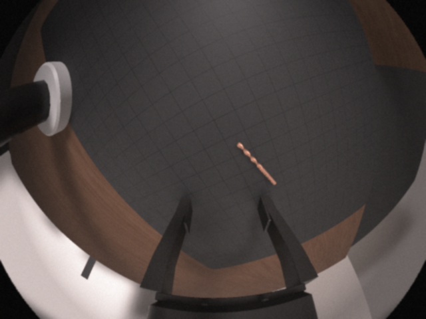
1. Hey, which is nearer the camera, point x=161, y=209 or point x=124, y=65?
A: point x=124, y=65 B: point x=161, y=209
A
2. Can you tell how far point x=191, y=163 is from the camera?
A: 5.9 centimetres B: 12.8 centimetres
B
3. how about point x=108, y=86, is it farther than 19 centimetres from the camera
A: Yes B: No
B
4. So how far away from us is point x=203, y=198 in this picture?
A: 30.7 centimetres B: 7.1 centimetres C: 14.7 centimetres
C
5. Given 3.9 centimetres, is point x=99, y=71 nearer the camera than that?
A: No B: Yes
A
6. What distance separates point x=203, y=13 from the camera?
A: 7.0 centimetres B: 11.6 centimetres
A
7. So how far is point x=161, y=209 from point x=99, y=71?
A: 16.1 centimetres B: 28.6 centimetres
A
